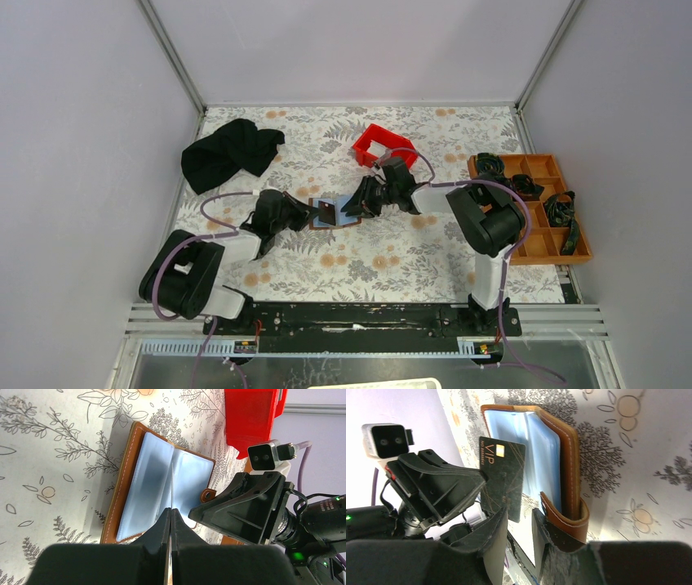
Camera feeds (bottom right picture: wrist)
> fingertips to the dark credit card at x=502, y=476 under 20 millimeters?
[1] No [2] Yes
[1]
